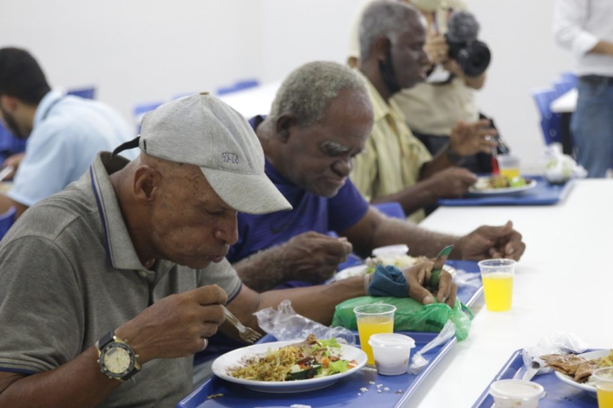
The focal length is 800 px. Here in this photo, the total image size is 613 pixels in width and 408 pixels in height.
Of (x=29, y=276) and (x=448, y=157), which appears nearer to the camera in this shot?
(x=29, y=276)

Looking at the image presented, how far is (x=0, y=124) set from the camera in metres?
5.37

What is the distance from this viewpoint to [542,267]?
2.24m

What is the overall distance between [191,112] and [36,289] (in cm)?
41

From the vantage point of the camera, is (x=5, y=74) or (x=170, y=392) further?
(x=5, y=74)

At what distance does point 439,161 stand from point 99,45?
171 inches

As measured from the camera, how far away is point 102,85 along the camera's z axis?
23.4 feet

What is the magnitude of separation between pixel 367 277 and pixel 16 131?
280 centimetres

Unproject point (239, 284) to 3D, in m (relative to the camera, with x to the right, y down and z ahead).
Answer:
(-0.16, 0.19, 1.90)

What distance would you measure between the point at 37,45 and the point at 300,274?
5.17m

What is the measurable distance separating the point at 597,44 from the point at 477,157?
44.6 inches

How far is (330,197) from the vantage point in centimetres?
248

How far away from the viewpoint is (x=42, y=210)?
4.78 ft

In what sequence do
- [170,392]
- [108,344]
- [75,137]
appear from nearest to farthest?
1. [108,344]
2. [170,392]
3. [75,137]

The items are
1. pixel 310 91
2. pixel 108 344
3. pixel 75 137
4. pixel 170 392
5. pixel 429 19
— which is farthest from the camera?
pixel 429 19

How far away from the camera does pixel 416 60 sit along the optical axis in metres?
3.44

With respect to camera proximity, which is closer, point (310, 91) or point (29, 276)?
point (29, 276)

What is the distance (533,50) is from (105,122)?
17.5ft

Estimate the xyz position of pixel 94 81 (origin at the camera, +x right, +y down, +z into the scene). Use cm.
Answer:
(-187, -108, 704)

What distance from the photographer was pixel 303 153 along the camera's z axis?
2.29 metres

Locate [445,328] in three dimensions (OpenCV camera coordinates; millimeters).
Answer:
(284, 255, 1631)

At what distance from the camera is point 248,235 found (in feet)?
7.59

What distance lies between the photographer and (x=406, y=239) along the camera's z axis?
2613mm
